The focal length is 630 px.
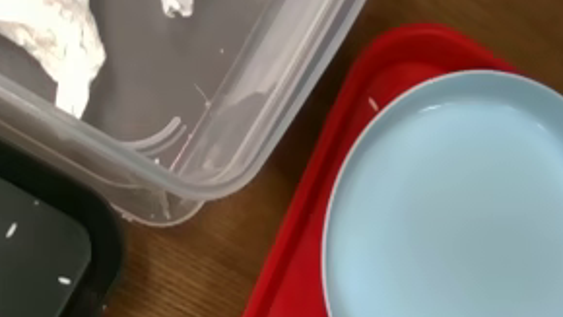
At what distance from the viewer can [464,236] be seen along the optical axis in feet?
1.056

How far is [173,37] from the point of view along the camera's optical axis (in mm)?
283

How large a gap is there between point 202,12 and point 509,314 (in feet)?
0.701

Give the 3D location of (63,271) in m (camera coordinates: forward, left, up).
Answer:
(0.256, 0.092, -0.047)

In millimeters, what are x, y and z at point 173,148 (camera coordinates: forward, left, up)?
(275, 47, 4)

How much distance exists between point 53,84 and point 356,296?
6.51 inches

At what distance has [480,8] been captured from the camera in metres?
0.352

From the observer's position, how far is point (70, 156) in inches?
9.85

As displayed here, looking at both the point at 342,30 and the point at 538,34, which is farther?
the point at 538,34

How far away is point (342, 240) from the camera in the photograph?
0.978 feet

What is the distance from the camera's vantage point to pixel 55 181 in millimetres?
253

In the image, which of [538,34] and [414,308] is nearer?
[414,308]

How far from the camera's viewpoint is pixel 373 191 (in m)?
0.307

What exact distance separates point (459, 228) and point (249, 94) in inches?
5.67

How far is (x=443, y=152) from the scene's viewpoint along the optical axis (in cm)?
32.3

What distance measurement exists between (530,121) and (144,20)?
0.202 meters

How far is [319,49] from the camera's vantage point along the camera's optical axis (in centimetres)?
20.0

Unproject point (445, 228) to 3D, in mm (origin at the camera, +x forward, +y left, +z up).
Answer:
(319, -82, -36)

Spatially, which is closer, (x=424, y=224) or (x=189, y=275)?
(x=189, y=275)

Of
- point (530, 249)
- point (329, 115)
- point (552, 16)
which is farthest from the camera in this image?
point (552, 16)

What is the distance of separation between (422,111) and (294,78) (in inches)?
5.41

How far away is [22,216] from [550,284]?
10.45 inches

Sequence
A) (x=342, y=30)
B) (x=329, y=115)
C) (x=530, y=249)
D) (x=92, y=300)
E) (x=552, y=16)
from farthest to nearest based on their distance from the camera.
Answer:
(x=552, y=16), (x=530, y=249), (x=329, y=115), (x=92, y=300), (x=342, y=30)
